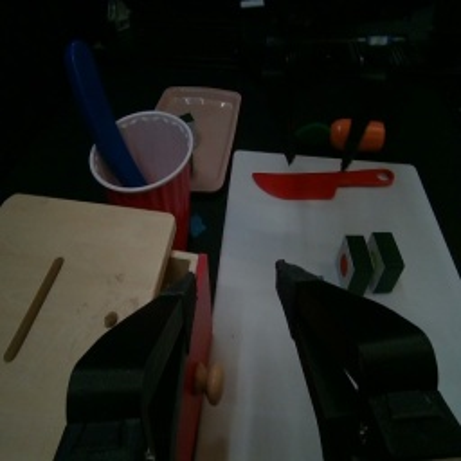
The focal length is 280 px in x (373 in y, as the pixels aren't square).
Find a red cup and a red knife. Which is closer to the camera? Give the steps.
Red cup: at (161, 144), depth ≈ 30.6 cm
Red knife: at (289, 186), depth ≈ 37.8 cm
Compare the depths: 30.6 < 37.8
Closer: red cup
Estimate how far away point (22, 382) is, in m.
0.15
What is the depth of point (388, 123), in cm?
45.7
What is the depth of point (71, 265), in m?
0.19
